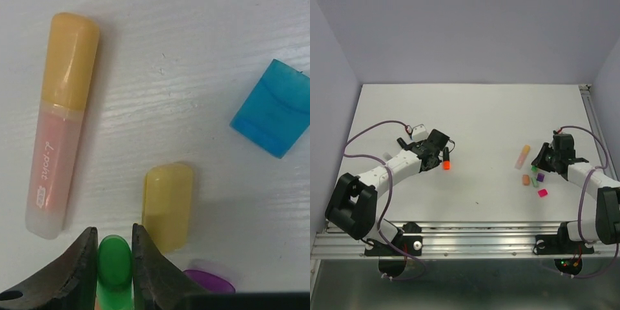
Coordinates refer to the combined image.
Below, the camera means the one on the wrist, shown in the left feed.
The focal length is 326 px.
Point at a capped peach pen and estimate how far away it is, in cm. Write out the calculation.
Location: (61, 124)
Edges: (45, 237), (77, 15)
Size in pixels = √((77 - 45)² + (237 - 15)²) = 224 px
True size ≈ 11.6 cm
Distance from the camera = focal length × true size / size in pixels = 326 × 11.6 / 224 = 16.9 cm
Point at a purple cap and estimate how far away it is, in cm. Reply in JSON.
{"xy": [209, 281], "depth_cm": 16.0}
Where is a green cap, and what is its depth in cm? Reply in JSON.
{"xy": [115, 268], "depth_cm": 13.0}
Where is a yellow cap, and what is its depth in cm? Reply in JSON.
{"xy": [168, 206], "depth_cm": 14.4}
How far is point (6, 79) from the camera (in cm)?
18.2
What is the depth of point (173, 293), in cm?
7.4
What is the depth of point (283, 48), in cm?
12.7
